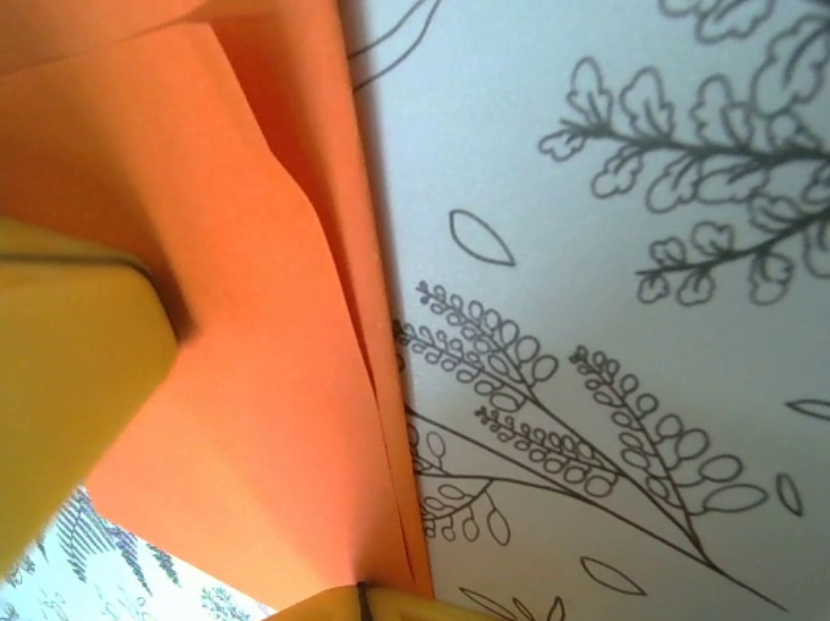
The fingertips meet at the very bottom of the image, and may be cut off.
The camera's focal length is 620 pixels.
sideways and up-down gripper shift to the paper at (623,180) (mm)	right 18, then up 66
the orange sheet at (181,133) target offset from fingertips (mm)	left 21, then up 68, then forward 3
